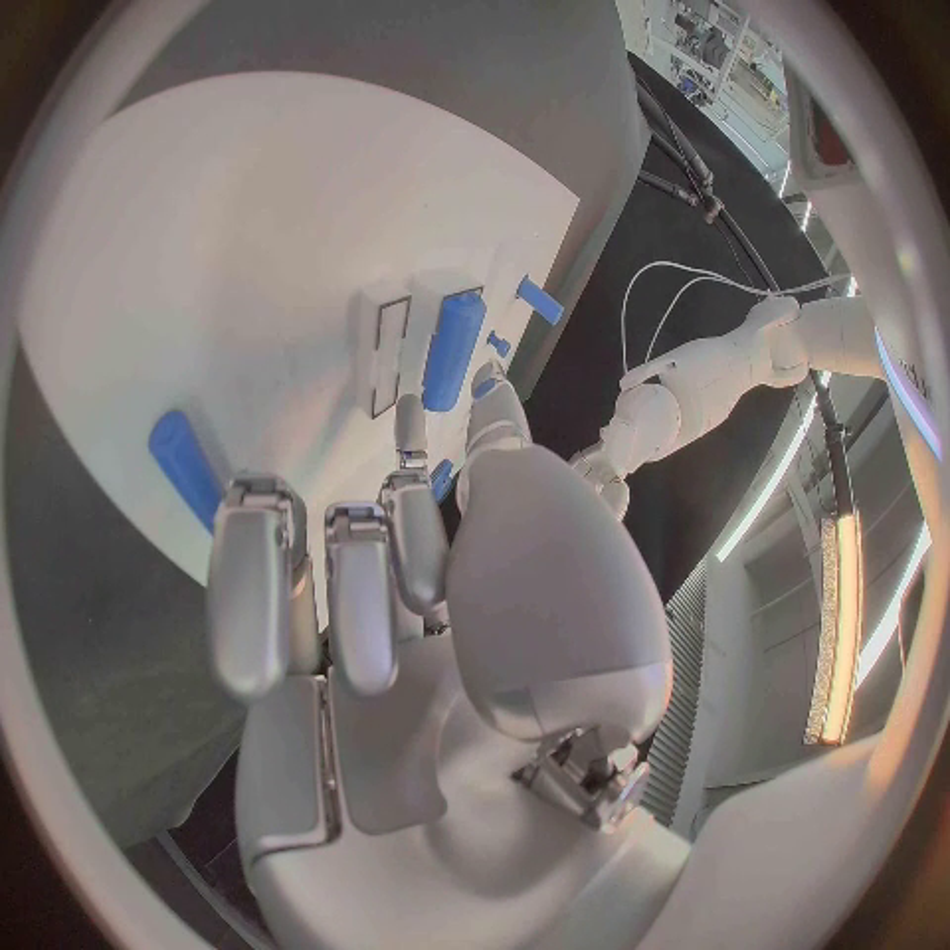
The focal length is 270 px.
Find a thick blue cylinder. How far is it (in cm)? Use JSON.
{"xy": [460, 321], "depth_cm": 12.7}
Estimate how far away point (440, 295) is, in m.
0.118
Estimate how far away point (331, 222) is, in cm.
6.7
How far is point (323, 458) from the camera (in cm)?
13.4
